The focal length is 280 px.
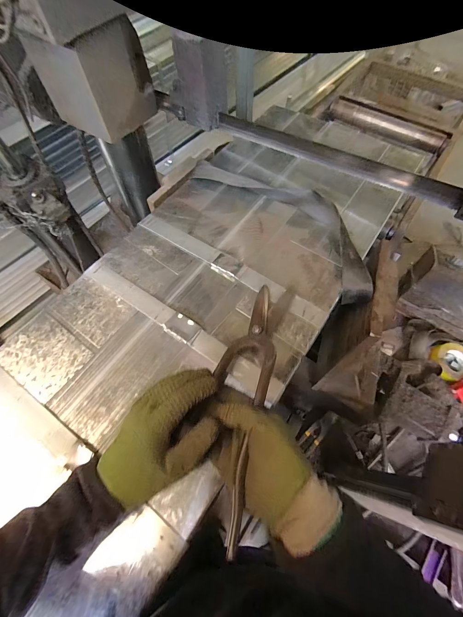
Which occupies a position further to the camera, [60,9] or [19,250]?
[19,250]

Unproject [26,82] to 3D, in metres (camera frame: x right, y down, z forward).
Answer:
(-0.451, -0.497, 0.614)

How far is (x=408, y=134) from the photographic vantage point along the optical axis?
1341mm

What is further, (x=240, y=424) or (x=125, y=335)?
(x=125, y=335)

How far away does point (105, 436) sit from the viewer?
1.245 ft

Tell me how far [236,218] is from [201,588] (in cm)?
54.4

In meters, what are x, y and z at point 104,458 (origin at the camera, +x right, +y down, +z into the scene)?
(-0.141, 0.168, 0.311)

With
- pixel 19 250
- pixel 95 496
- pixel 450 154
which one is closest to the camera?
pixel 95 496

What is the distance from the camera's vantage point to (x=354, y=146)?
2.146 feet

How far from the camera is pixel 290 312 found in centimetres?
45.6

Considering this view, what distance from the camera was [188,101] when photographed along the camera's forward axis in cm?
60.6

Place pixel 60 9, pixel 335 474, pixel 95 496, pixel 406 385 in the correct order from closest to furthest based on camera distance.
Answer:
pixel 95 496
pixel 60 9
pixel 406 385
pixel 335 474

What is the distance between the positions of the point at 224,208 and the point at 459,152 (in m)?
1.295

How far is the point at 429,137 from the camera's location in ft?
4.282

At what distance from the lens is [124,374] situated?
0.417m

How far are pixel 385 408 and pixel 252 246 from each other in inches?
22.60

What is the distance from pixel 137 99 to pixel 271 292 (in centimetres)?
48.4

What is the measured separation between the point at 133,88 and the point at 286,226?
0.406 meters

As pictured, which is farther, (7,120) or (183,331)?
(7,120)

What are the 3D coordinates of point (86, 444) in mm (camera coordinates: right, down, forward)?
(-192, 181, 369)

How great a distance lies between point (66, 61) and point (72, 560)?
27.15 inches

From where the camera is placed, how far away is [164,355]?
0.426 meters

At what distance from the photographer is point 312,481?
27.0 centimetres
